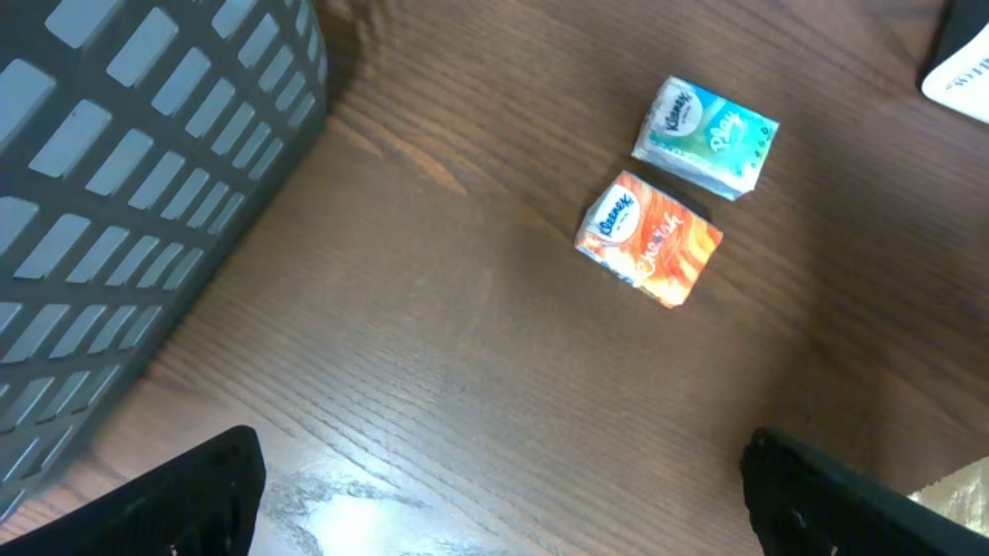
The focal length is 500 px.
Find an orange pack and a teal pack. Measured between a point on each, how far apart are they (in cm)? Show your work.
Orange pack: at (649, 238), depth ≈ 29.8 cm
Teal pack: at (710, 136), depth ≈ 30.6 cm
Difference in the image plane ≈ 7.4 cm
Depth difference = 30.6 - 29.8 = 0.8 cm
Straight-line distance = sqrt(difference in the image plane^2 + depth difference^2) = sqrt(7.4^2 + 0.8^2) = 7.4 cm
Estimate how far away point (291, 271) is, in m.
0.316
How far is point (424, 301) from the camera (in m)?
0.316
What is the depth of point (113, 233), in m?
0.193
